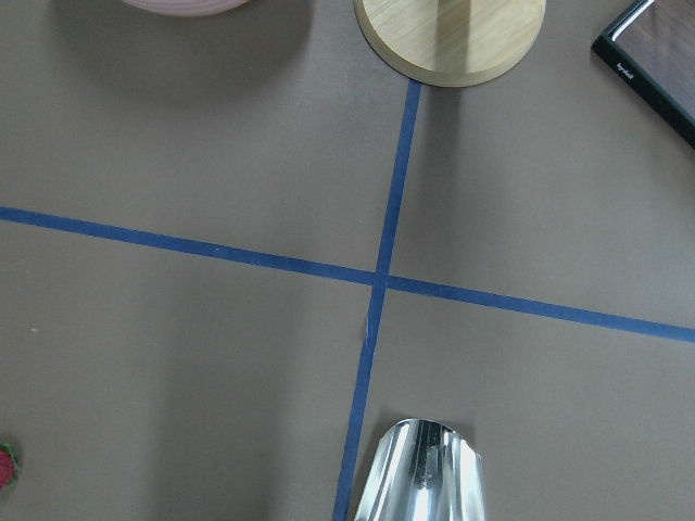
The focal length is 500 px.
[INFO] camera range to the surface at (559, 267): 14.9 in.
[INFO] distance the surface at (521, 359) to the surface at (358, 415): 5.0 in.
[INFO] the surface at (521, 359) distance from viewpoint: 14.5 in.
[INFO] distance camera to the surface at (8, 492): 13.8 in.
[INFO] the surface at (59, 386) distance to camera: 14.1 in.
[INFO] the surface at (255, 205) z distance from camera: 14.8 in.
